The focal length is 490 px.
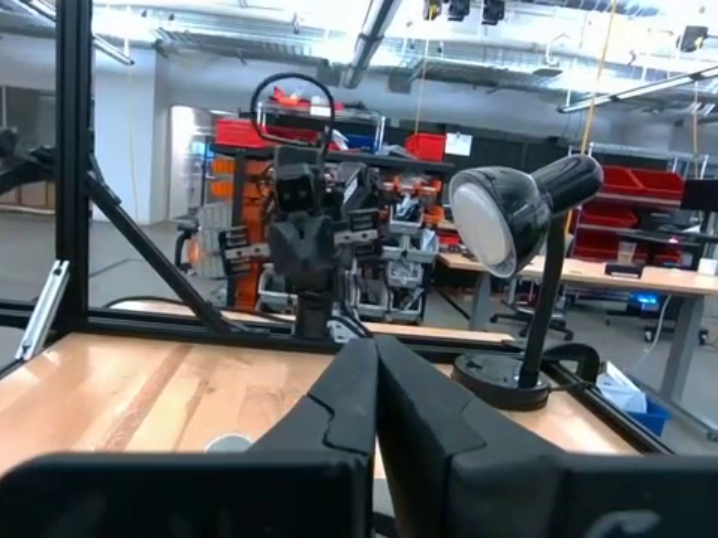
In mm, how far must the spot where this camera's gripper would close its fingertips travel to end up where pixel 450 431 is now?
47

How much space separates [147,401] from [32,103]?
5.285 meters

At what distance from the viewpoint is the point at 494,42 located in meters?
4.436

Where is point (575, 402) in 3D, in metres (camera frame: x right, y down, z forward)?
(0.282, 0.176, 0.653)

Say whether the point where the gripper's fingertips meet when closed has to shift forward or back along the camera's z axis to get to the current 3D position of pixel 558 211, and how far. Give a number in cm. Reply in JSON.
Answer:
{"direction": "forward", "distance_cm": 42.0}

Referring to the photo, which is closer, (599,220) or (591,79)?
(599,220)

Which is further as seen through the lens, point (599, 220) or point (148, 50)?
point (148, 50)

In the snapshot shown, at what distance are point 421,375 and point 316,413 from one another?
0.070 feet

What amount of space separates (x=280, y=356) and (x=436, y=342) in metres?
0.252

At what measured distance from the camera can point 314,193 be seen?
1.877 ft

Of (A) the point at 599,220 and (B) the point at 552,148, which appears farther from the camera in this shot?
(B) the point at 552,148

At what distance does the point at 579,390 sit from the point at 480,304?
6.727 feet

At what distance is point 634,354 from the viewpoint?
3.352 m

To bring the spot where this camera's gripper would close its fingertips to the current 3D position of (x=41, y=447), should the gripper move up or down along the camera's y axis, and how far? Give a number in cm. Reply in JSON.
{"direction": "down", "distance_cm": 13.8}

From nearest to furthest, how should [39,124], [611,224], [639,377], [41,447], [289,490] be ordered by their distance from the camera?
[289,490]
[41,447]
[639,377]
[611,224]
[39,124]

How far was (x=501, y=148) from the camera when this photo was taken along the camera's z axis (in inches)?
176.03

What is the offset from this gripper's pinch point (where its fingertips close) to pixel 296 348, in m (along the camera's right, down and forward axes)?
(-0.095, 0.098, 0.595)

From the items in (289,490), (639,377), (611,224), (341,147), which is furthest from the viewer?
(611,224)

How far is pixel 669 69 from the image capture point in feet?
15.405

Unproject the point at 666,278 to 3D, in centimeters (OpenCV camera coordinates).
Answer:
(155.6, 5.0, 256.2)

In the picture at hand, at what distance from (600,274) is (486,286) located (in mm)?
544

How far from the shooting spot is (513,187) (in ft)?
1.687

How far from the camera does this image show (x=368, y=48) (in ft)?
14.761

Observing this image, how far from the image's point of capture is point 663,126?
16.727 ft

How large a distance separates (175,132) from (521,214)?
4.964m

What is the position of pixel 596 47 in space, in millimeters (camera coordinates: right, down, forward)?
(2107, -1985, 4464)

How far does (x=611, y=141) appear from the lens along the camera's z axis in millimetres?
5086
